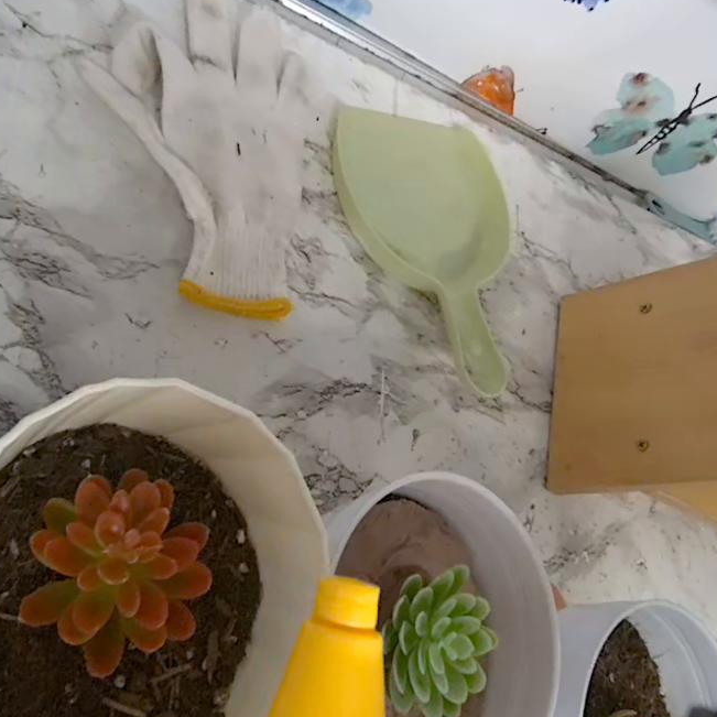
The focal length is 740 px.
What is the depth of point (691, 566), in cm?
60.2
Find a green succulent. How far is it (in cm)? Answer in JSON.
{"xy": [442, 634], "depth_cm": 31.8}
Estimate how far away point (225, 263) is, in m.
0.427
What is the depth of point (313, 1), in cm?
55.5
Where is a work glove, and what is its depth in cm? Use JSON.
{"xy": [206, 94], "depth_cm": 45.0}
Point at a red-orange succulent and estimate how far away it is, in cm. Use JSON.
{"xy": [126, 562], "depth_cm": 25.9}
